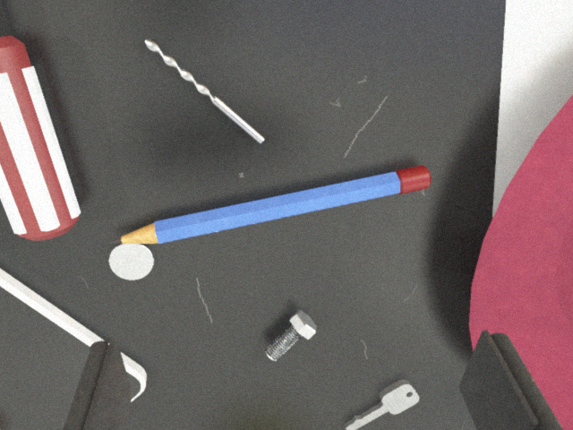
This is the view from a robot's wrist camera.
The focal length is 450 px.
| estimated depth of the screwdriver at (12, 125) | 13.8 cm |
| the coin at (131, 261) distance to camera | 19.1 cm |
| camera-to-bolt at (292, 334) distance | 21.7 cm |
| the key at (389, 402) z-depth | 25.8 cm |
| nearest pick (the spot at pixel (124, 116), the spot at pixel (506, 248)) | The spot at pixel (124, 116) |
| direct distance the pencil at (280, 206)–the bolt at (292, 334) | 6.9 cm |
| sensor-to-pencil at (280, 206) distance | 18.6 cm |
